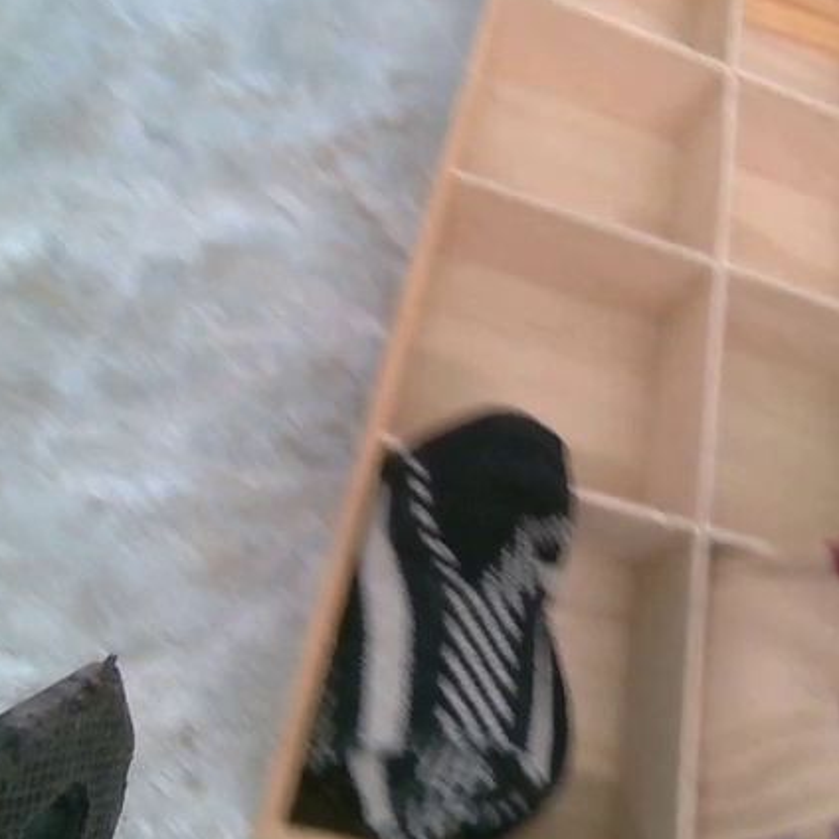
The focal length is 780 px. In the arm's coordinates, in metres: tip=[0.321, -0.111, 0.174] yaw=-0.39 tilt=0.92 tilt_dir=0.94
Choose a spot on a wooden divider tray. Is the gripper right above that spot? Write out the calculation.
Wooden divider tray: pixel (772, 226)
Where the gripper would land: (368, 736)
Offset right in the image ≈ 0.192 m
Offset up in the image ≈ 0.233 m
Image right, in the arm's axes = (cos(yaw), sin(yaw)) = (cos(-0.39), sin(-0.39)) = (0.925, -0.380)
Image up, in the arm's axes = (-sin(yaw), cos(yaw)) = (0.380, 0.925)
Move = offset right × image right + offset up × image up = 0.192 × (0.925, -0.380) + 0.233 × (0.380, 0.925) = (0.266, 0.143) m
Target = tip + move = (0.321, -0.111) + (0.266, 0.143) = (0.587, 0.032) m
Length of the move = √(0.266² + 0.143²) = 0.302 m
Lined up (within 0.02 m)? 0.302 ≥ 0.02, so no
